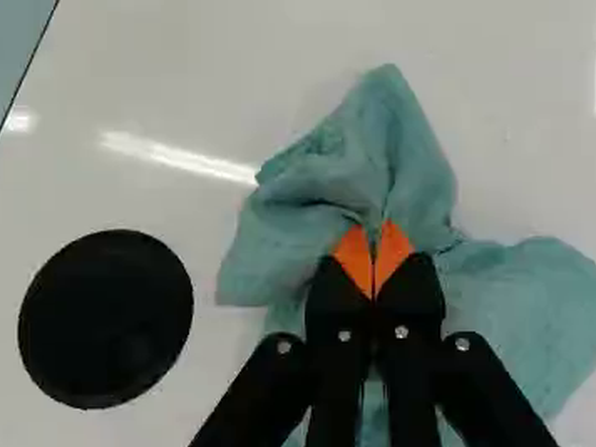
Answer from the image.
I need to know: is the round black desk cover at (104, 317) nearer the camera than the green towel at (531, 308) is? Return a boolean. False
Are the camera and the point at (169, 272) less than 9.9cm apart? Return a boolean. False
Camera distance of the point at (317, 439), in centimeters? Round it. 11
what is distance of the point at (35, 14) to the camera
Report lengths in centimeters. Round it. 118
